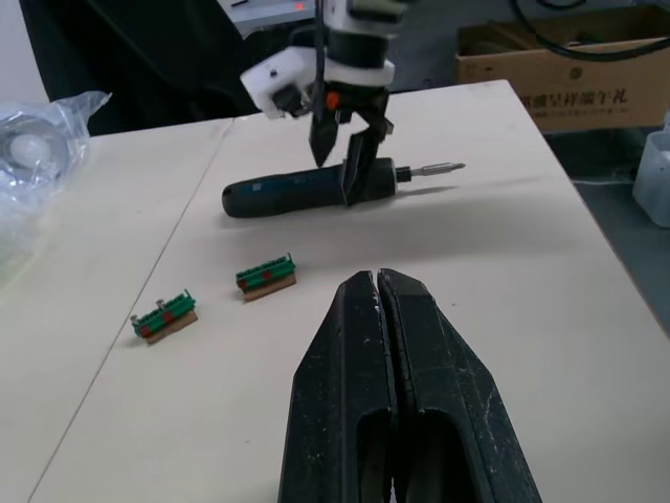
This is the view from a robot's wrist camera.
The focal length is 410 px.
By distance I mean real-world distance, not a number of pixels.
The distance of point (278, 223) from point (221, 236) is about 6 centimeters.
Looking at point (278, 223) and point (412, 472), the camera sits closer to point (412, 472).
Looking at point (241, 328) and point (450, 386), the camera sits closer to point (450, 386).
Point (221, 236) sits 42 centimeters from the camera.
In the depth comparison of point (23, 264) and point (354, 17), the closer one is point (354, 17).
